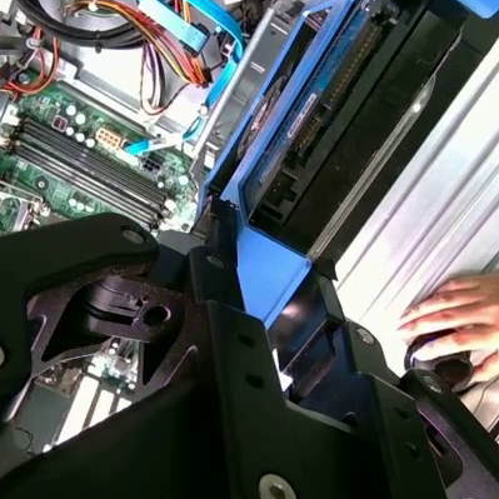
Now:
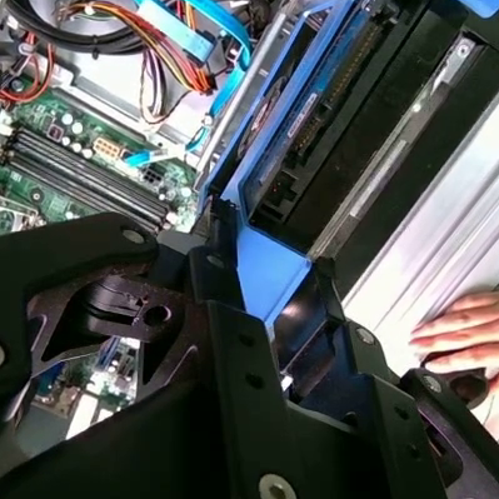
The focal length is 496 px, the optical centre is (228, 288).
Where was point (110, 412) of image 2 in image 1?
[111, 393]
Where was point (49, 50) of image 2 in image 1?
[54, 45]
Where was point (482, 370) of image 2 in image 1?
[465, 354]
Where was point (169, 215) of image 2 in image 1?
[167, 202]
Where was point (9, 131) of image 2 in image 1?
[16, 122]
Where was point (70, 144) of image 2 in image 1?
[74, 134]
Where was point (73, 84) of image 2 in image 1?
[76, 77]
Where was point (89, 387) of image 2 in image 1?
[90, 369]
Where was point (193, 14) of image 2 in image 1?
[189, 10]
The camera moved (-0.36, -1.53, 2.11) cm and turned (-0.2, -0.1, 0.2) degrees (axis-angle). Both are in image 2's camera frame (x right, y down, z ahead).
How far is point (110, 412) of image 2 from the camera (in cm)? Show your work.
Same point in image 1: (111, 393)
Lens distortion: small
With the camera's turn undone = (111, 393) rotated by (0.2, 0.1, -0.2) degrees = (112, 392)
Disparity in y = 392 - 412 = -20 px
Pixels from centre = 392 - 288 = 104 px
Depth = (focal length * move down - pixels from centre * move ahead) / disparity = (496 * (-1.53) - 104 * 2.11) / (-20) = (-758.88 - 219.44) / (-20) = -978.32 / (-20) = 48.9 cm
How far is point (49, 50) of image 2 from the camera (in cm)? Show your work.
Same point in image 1: (54, 45)
Lens distortion: small
With the camera's turn undone = (54, 45) rotated by (0.2, 0.1, -0.2) degrees = (54, 44)
Disparity in y = 44 - 50 = -6 px, too small to triangulate
Depth ~ 34.6 cm
